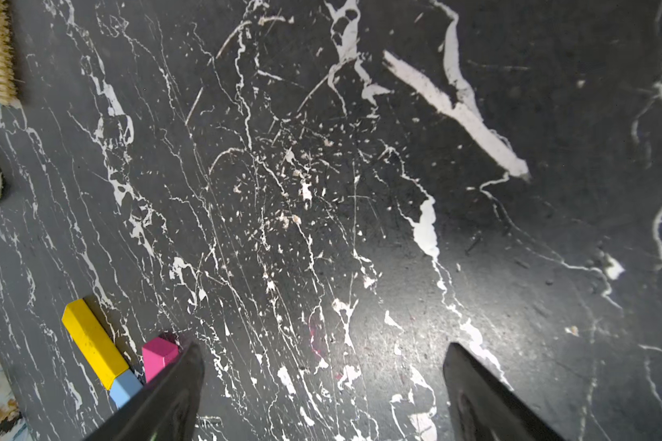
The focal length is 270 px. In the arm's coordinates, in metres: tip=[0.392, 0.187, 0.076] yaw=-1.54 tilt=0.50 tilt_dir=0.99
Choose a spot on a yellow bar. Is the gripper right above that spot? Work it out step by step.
Yellow bar: pixel (104, 358)
Going straight down, the gripper lands at: (373, 279)
Gap right in the image ≈ -0.264 m
Gap up in the image ≈ -0.126 m
Image right, in the arm's axes = (cos(yaw), sin(yaw)) = (cos(-1.54), sin(-1.54)) = (0.031, -1.000)
Image up, in the arm's axes = (-sin(yaw), cos(yaw)) = (1.000, 0.031)
Move = gap right × image right + gap up × image up = -0.264 × (0.031, -1.000) + (-0.126) × (1.000, 0.031) = (-0.134, 0.260) m
Goal = tip + move = (0.392, 0.187) + (-0.134, 0.260) = (0.258, 0.447) m
Distance to move = √((-0.134)² + 0.260²) = 0.292 m
Lined up (within 0.02 m)? 0.292 ≥ 0.02, so no
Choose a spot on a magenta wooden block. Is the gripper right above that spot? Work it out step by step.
Magenta wooden block: pixel (160, 351)
Going straight down, the gripper lands at: (373, 279)
Gap right in the image ≈ -0.177 m
Gap up in the image ≈ -0.092 m
Image right, in the arm's axes = (cos(yaw), sin(yaw)) = (cos(-1.54), sin(-1.54)) = (0.031, -1.000)
Image up, in the arm's axes = (-sin(yaw), cos(yaw)) = (1.000, 0.031)
Move = gap right × image right + gap up × image up = -0.177 × (0.031, -1.000) + (-0.092) × (1.000, 0.031) = (-0.097, 0.174) m
Goal = tip + move = (0.392, 0.187) + (-0.097, 0.174) = (0.295, 0.361) m
Distance to move = √((-0.097)² + 0.174²) = 0.199 m
Lined up (within 0.02 m)? 0.199 ≥ 0.02, so no
